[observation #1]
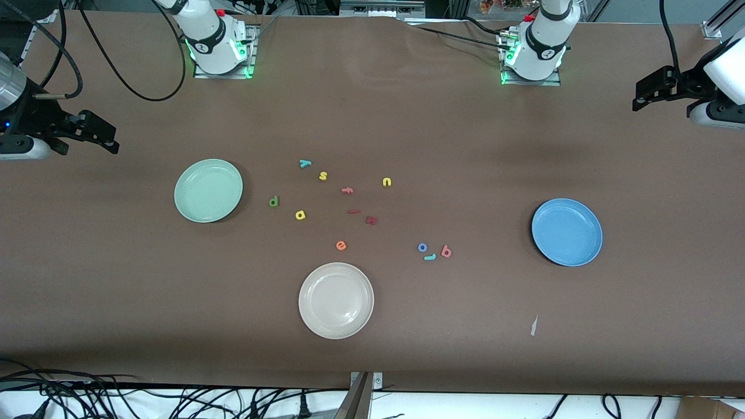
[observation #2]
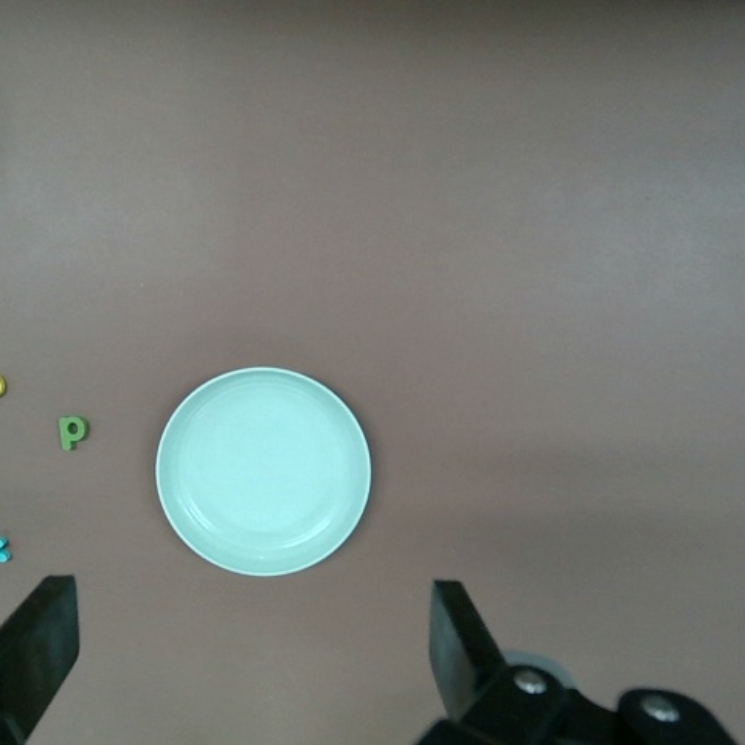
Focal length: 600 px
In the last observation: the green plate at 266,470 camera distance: 0.57 meters.
